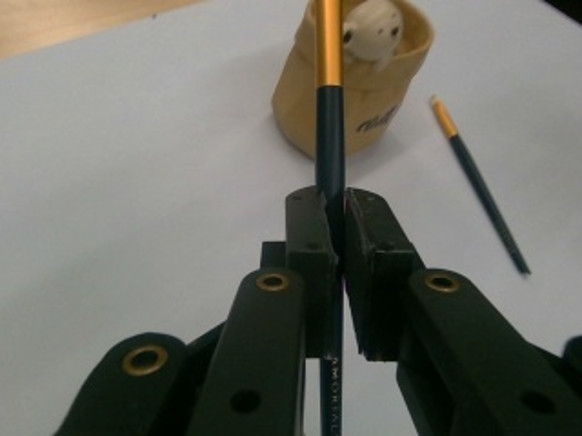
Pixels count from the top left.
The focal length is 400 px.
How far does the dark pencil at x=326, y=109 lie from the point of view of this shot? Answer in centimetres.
9.3 centimetres
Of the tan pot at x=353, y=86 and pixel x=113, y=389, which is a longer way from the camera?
the tan pot at x=353, y=86
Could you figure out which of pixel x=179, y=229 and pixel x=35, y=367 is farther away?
pixel x=179, y=229
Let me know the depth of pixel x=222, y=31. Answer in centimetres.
31.0 centimetres
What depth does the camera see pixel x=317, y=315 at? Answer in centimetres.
7.5 centimetres
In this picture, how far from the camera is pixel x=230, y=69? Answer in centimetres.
28.8 centimetres
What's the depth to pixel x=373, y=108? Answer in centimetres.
22.4 centimetres
